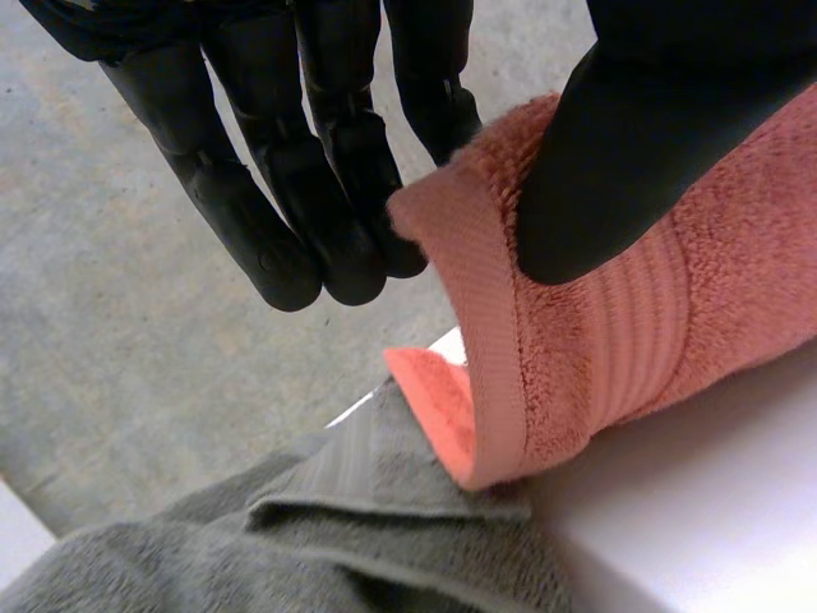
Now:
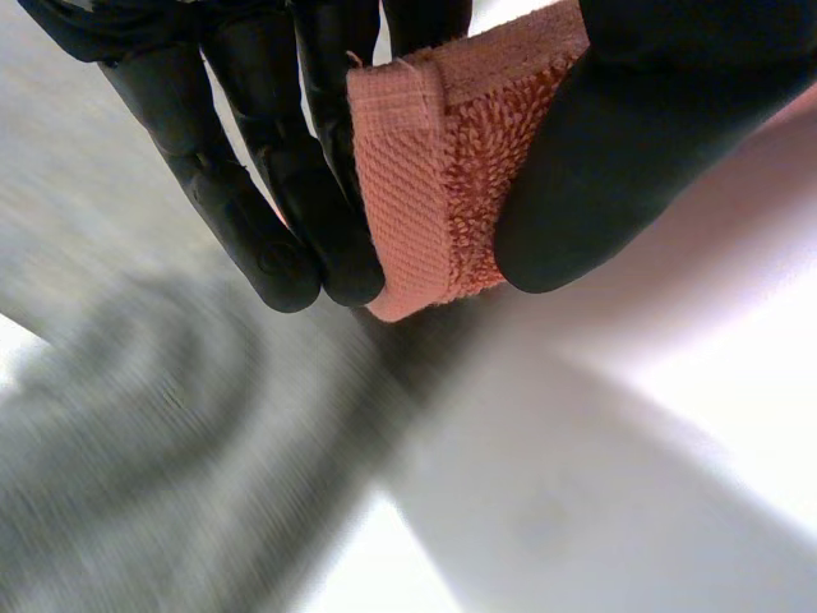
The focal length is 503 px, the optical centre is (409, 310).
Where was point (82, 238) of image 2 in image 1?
[127, 420]
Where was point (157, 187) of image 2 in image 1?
[216, 376]
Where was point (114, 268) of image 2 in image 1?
[149, 457]
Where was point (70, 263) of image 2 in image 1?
[107, 446]
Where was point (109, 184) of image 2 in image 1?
[169, 369]
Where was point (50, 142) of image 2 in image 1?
[127, 323]
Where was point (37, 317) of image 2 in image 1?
[53, 502]
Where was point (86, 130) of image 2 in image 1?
[163, 316]
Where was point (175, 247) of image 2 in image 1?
[218, 441]
